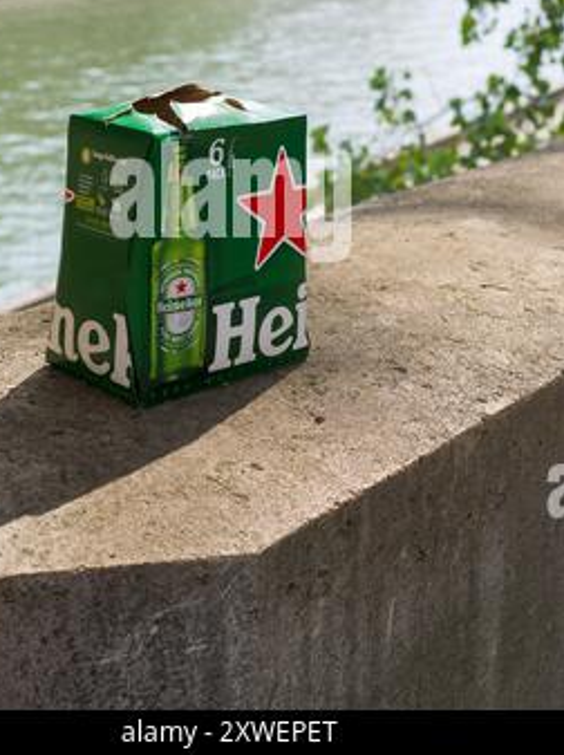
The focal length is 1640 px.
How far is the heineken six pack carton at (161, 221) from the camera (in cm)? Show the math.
Opposite edges: (177, 86), (177, 393)
Actual span ≈ 33.6 cm
Span in pixels = 393 - 86 = 307 px
Distance = focal length × actual span / span in pixels = 1640 × 33.6 / 307 = 179.5 cm
